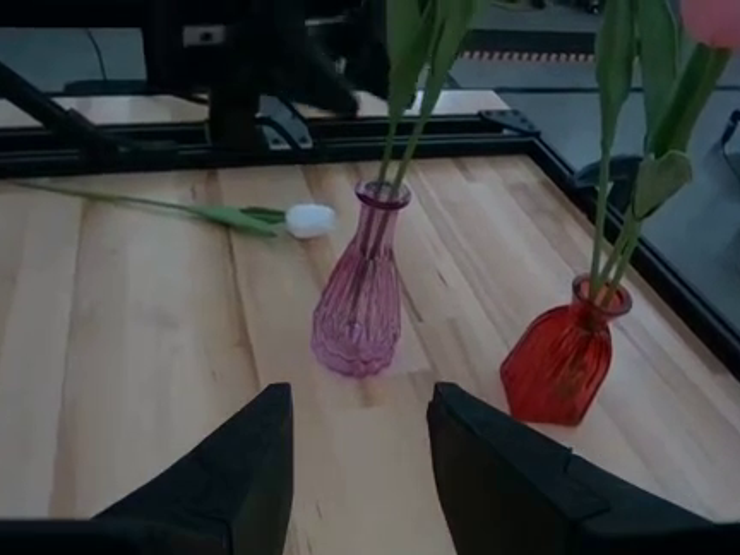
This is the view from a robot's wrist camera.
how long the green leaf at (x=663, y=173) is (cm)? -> My estimate is 2.8 centimetres.
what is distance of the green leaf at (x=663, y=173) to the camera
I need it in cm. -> I'd estimate 22.2 centimetres.
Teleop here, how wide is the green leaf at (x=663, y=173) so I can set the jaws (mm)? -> Approximately 18 millimetres.
